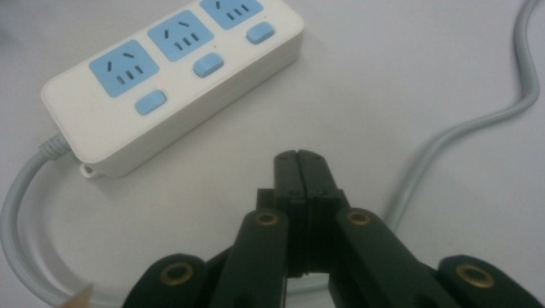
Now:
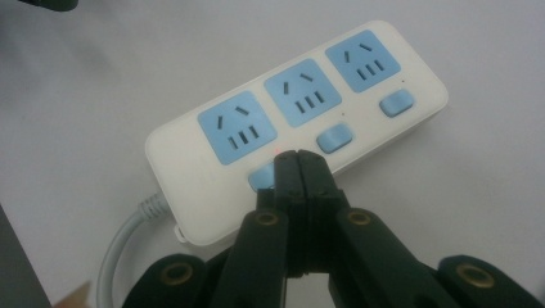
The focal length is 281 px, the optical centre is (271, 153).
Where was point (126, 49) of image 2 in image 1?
[33, 32]
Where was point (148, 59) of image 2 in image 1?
[55, 38]
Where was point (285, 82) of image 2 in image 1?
[166, 30]
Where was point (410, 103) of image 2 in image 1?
[271, 31]
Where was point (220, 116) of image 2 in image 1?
[109, 61]
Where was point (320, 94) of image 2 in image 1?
[195, 34]
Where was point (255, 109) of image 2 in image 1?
[139, 53]
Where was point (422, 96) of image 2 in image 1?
[281, 26]
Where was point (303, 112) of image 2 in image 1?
[182, 49]
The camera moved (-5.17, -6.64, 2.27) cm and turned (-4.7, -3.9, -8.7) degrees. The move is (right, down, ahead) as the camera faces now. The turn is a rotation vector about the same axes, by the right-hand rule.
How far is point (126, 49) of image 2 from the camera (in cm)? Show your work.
Match in image 1: (33, 32)
Lens distortion: small
With the camera's turn undone = (33, 32) rotated by (4.7, 3.9, 8.7) degrees = (77, -23)
Parallax in y = -23 - 49 = -72 px
Pixels from centre = -23 - 153 = -176 px
Depth = (focal length * move down - pixels from centre * move ahead) / parallax = (281 * (-6.64) - (-176) * 2.27) / (-72) = (-1865.84 - (-399.52)) / (-72) = -1466.32 / (-72) = 20.4 cm
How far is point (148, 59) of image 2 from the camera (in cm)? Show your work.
Match in image 1: (55, 38)
Lens distortion: small
With the camera's turn undone = (55, 38) rotated by (4.7, 3.9, 8.7) degrees = (97, -14)
Parallax in y = -14 - 59 = -73 px
Pixels from centre = -14 - 153 = -167 px
Depth = (focal length * move down - pixels from centre * move ahead) / parallax = (281 * (-6.64) - (-167) * 2.27) / (-73) = (-1865.84 - (-379.09)) / (-73) = -1486.75 / (-73) = 20.4 cm
